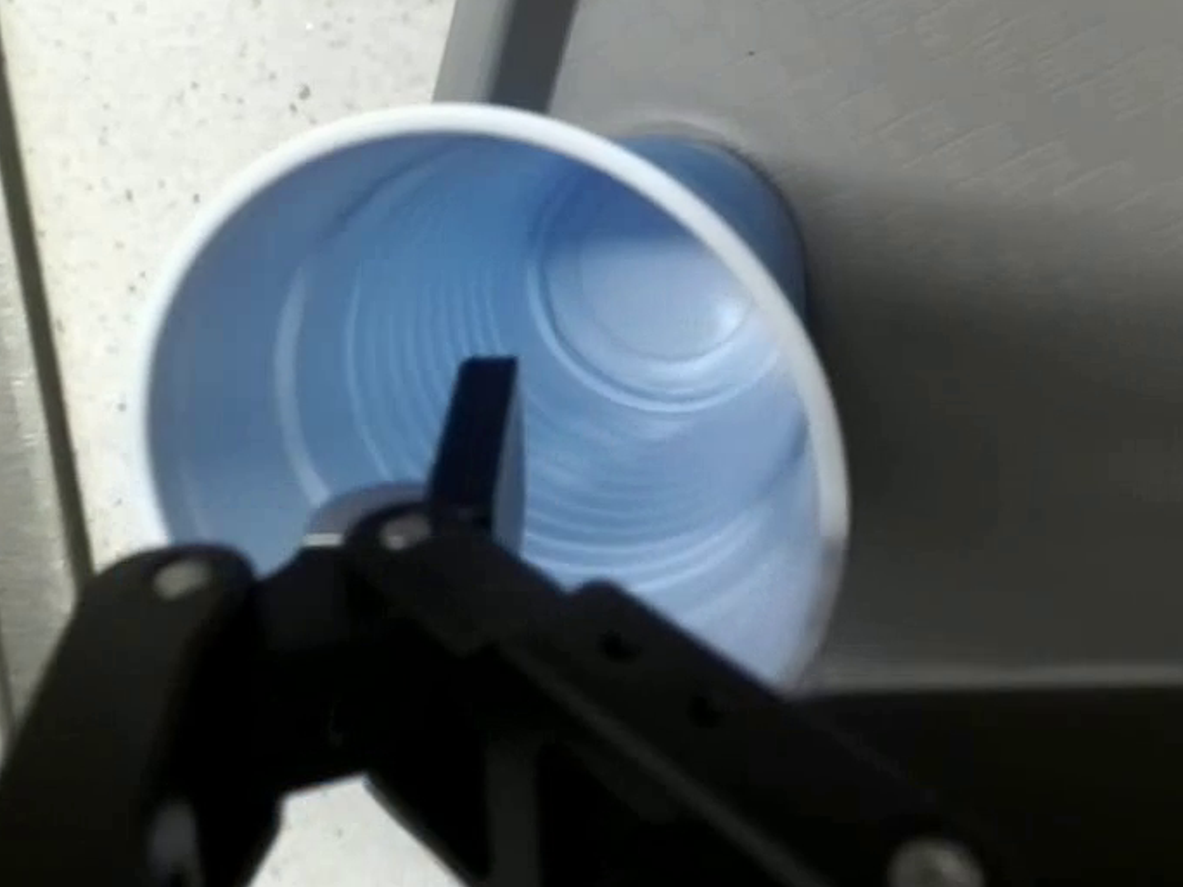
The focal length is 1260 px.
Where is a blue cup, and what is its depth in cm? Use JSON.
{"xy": [452, 232], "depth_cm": 22.8}
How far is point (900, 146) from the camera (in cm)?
25.0
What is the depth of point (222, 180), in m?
0.288
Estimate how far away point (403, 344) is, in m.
0.218
